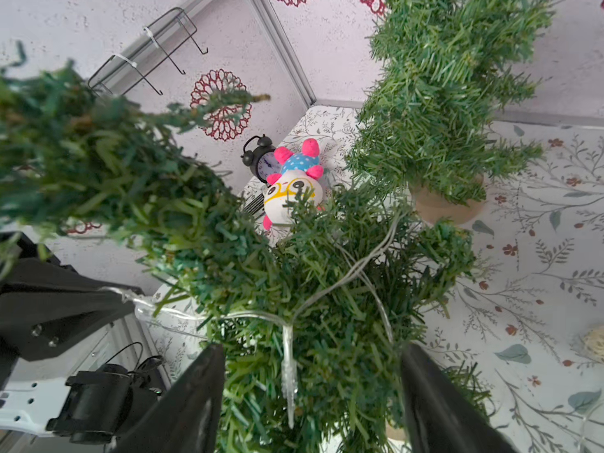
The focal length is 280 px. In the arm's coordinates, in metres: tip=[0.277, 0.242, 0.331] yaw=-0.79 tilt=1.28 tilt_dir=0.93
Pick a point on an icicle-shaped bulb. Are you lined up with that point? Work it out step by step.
Icicle-shaped bulb: pixel (289, 372)
Going straight down, the gripper lands at: (358, 391)
Error right in the image ~ -0.025 m
Error up in the image ~ 0.006 m
Image right, in the arm's axes = (cos(yaw), sin(yaw)) = (cos(-0.79), sin(-0.79)) = (0.704, -0.710)
Image up, in the arm's axes = (-sin(yaw), cos(yaw)) = (0.710, 0.704)
Move = error right * image right + error up * image up = -0.025 * (0.704, -0.710) + 0.006 * (0.710, 0.704) = (-0.013, 0.022) m
New position = tip + move = (0.277, 0.242) + (-0.013, 0.022) = (0.264, 0.264) m
Length of the move = sqrt((-0.013)**2 + 0.022**2) = 0.026 m
Lined up (within 0.02 m)? 0.026 >= 0.02, so no
